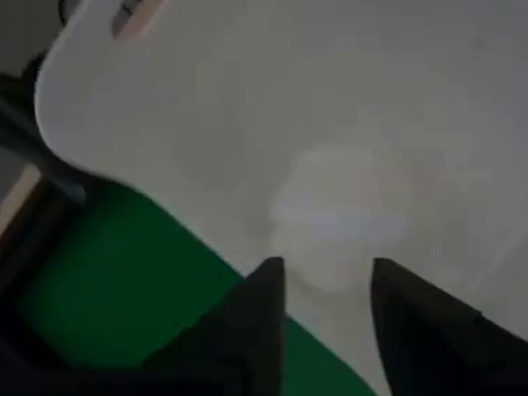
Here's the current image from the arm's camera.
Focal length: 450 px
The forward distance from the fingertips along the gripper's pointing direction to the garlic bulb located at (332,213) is 0.095 m.
